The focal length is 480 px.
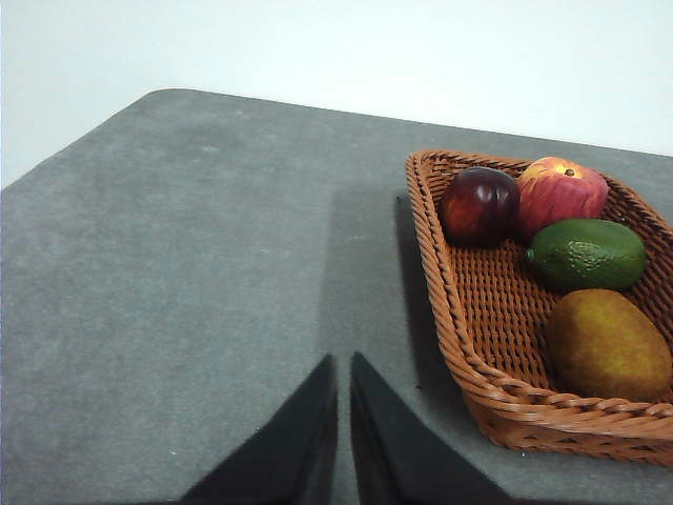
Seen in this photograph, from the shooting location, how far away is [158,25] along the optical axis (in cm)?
64.5

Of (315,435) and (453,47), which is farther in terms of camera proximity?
(453,47)

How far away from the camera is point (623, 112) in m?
0.704

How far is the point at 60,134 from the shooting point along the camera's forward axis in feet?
2.376

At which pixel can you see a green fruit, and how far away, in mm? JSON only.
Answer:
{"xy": [588, 254], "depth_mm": 331}

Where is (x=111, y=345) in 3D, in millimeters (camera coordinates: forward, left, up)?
(272, 131, -52)

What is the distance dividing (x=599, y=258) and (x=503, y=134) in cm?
44.2

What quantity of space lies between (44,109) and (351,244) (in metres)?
0.575

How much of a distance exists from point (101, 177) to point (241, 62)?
1.028 feet

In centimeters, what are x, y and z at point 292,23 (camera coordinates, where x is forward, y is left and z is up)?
(64.2, 6.9, 30.7)

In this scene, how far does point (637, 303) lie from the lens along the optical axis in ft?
1.123

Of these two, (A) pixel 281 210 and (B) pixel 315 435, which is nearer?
(B) pixel 315 435

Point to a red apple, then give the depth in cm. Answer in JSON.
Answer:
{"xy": [559, 192], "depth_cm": 37.0}

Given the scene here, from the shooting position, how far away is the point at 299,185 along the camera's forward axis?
481mm

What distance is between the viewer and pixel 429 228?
314mm

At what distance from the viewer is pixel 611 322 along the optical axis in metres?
0.257

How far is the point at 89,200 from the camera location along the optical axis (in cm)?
40.3

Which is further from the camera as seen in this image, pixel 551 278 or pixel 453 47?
pixel 453 47

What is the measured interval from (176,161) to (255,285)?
22.3 centimetres

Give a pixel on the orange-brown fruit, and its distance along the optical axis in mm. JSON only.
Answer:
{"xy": [609, 343], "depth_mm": 250}

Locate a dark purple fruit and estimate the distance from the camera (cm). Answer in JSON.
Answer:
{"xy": [481, 206], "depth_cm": 36.8}
